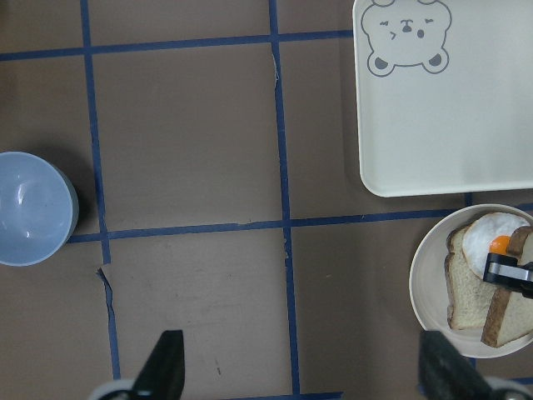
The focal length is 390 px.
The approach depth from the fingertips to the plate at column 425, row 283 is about 340 mm.
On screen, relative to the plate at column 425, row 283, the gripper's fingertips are lower.
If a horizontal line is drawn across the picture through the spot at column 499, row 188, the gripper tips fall below it.
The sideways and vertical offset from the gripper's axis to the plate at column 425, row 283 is 191 mm to the right and 89 mm down.
